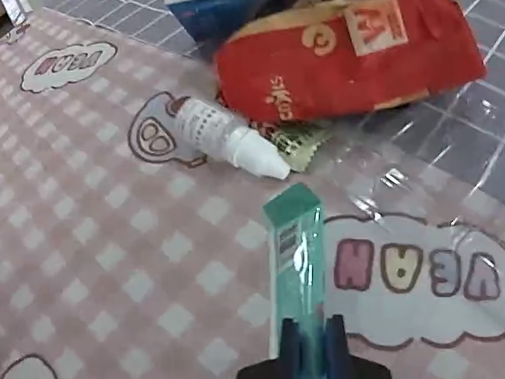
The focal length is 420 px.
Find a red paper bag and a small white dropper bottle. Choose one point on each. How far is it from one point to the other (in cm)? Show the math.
Red paper bag: at (351, 56), depth ~ 18.4 cm
Small white dropper bottle: at (228, 138), depth ~ 18.5 cm
Difference in the image plane ~ 6.8 cm
Depth difference = 18.5 - 18.4 = 0.1 cm
Total distance = sqrt(difference in the image plane**2 + depth difference**2) = sqrt(6.8**2 + 0.1**2) = 6.8 cm
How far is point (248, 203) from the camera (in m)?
0.187
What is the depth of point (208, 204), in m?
0.189
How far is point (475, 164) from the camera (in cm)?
18.8
